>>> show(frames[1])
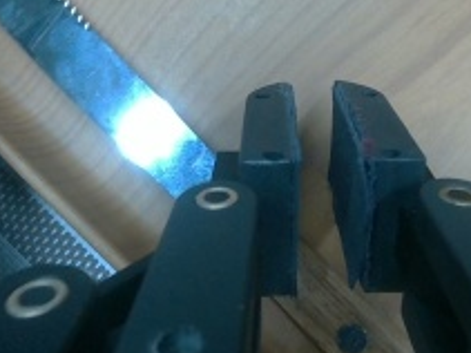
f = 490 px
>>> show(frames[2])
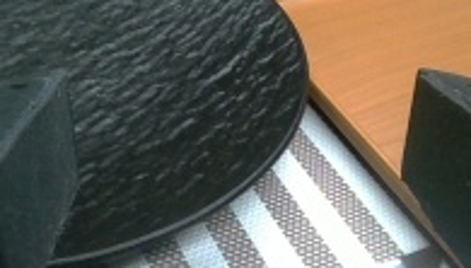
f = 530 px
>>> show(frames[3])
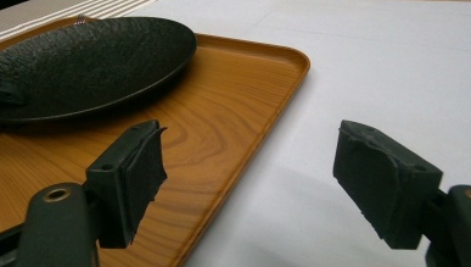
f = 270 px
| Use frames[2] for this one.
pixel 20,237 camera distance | 8.1 cm |
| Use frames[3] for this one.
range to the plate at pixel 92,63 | 24.9 cm |
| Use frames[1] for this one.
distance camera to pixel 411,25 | 13.5 cm |
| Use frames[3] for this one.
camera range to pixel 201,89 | 20.9 cm |
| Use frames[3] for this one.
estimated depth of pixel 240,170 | 13.8 cm |
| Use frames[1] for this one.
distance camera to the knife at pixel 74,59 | 14.9 cm |
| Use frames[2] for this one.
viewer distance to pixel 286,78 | 23.4 cm |
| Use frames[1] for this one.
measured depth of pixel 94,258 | 13.3 cm |
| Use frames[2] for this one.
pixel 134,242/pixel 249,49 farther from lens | pixel 249,49 |
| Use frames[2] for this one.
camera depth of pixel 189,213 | 18.0 cm |
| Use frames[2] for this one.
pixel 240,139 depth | 20.8 cm |
